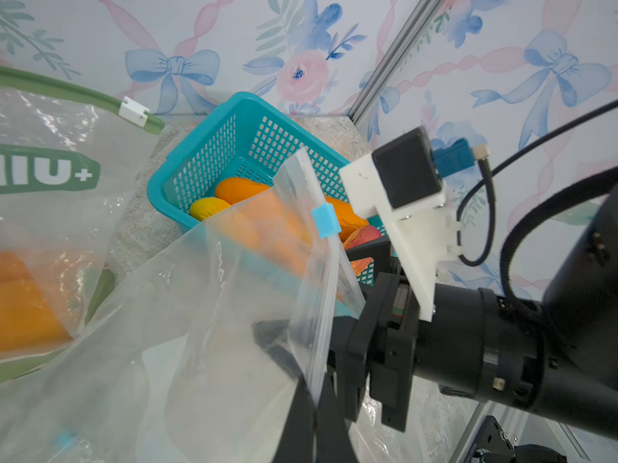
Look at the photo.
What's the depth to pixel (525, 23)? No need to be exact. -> Approx. 19 inches.
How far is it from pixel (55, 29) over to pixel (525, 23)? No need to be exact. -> Approx. 30 inches.
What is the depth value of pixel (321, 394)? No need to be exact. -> Approx. 3 inches.
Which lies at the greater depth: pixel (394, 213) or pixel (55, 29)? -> Pixel (55, 29).
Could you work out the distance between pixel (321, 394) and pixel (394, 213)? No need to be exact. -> Approx. 3 inches.
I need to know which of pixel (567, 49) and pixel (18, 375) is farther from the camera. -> Pixel (567, 49).
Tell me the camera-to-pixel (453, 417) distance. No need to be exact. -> Approx. 18 inches.
